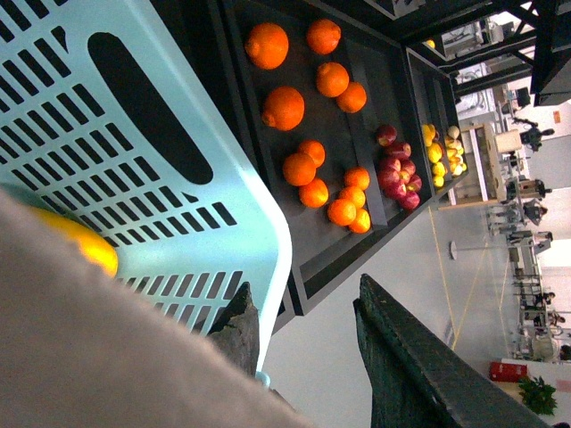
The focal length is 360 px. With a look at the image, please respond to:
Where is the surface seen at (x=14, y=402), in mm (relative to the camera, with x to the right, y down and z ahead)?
(-52, 36, 69)

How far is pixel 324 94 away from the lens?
92.8 centimetres

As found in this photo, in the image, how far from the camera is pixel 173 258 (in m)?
0.294

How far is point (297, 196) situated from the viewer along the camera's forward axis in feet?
2.630

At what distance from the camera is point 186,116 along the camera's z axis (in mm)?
206

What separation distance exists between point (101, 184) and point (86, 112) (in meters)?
0.062

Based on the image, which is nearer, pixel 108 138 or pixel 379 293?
pixel 379 293

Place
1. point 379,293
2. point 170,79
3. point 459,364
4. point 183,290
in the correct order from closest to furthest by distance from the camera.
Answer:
1. point 459,364
2. point 379,293
3. point 170,79
4. point 183,290

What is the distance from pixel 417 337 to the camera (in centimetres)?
6.9

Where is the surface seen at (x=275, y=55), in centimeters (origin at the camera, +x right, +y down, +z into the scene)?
(-1.9, -32.0, 69.5)

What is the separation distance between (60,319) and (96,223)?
0.227 meters

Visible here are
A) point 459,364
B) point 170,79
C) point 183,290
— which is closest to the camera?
point 459,364

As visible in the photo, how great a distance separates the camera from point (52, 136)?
25.0cm

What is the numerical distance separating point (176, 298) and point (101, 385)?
20.3 centimetres

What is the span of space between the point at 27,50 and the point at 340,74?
0.787 metres

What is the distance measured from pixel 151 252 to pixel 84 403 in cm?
24.4

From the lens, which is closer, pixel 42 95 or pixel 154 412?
pixel 154 412

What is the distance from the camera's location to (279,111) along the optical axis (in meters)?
0.698

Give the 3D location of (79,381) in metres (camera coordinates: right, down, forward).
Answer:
(-0.044, 0.035, 0.076)

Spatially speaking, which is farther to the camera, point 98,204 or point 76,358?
point 98,204

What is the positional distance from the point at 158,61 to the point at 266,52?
21.60 inches

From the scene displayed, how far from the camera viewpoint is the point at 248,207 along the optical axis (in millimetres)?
236

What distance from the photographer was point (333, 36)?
2.873ft
